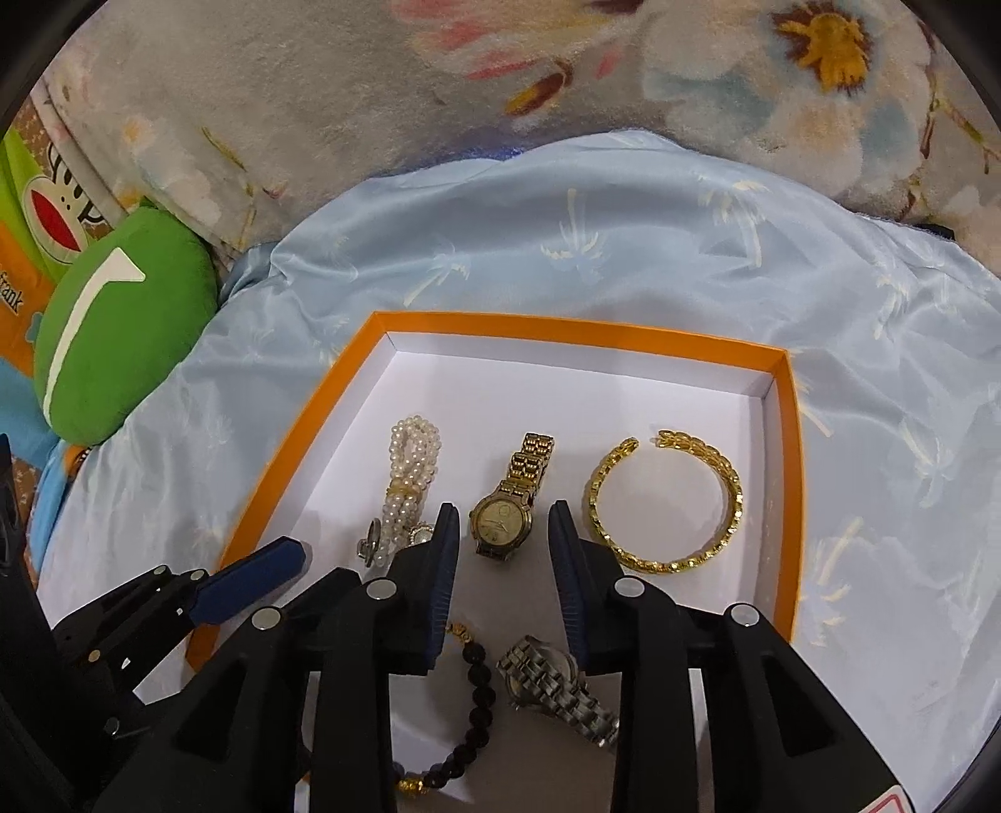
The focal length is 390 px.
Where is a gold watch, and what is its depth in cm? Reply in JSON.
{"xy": [502, 518], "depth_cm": 13.7}
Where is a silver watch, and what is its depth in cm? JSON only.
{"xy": [543, 678], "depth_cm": 9.9}
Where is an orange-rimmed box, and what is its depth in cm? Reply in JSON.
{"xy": [492, 379], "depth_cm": 18.8}
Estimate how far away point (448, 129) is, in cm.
22.1
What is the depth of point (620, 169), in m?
0.158
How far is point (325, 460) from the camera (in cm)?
18.3
